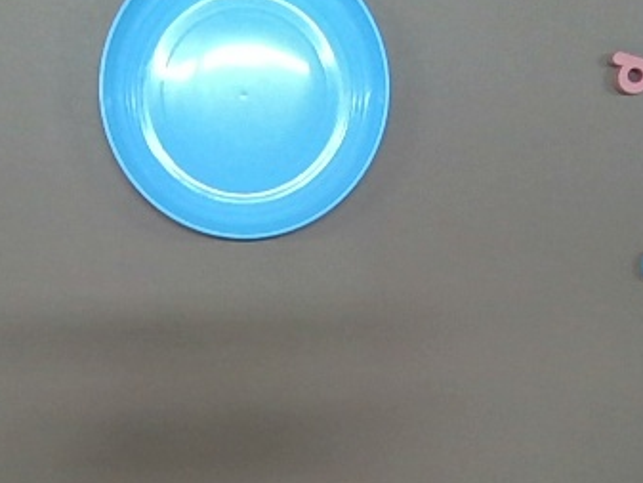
Tell me the distance from the camera to point [67, 340].
21.0 inches
what is distance of point [508, 191] to the camera
22.6 inches
Guess how far point [241, 396] is from the lens.
22.0 inches
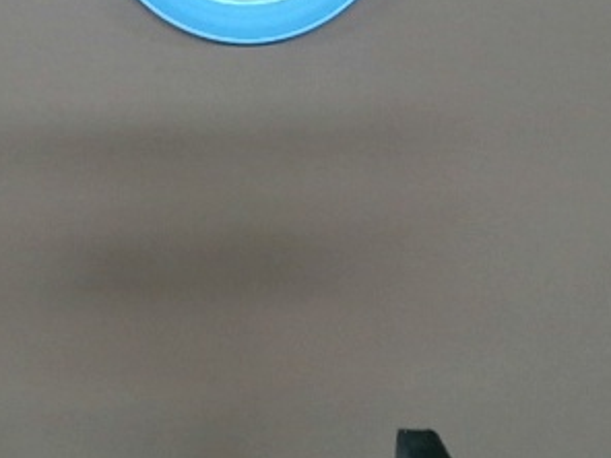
Tell me the distance from the camera to point [36, 291].
22.4 inches
what is distance of point [576, 372] to the camera
25.3 inches
Guess how far point [316, 201] is from the lens.
22.6 inches
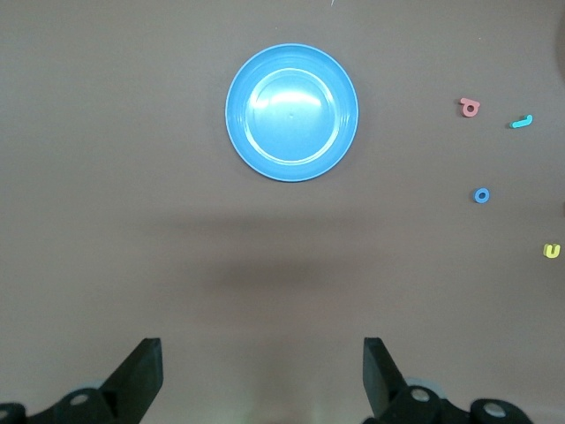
Tell me the distance from the camera to point [341, 356].
24.4 inches
what is distance of point [79, 400] to the camera
4.0 inches
Guess how far point [403, 287] is from the lens.
23.5 inches
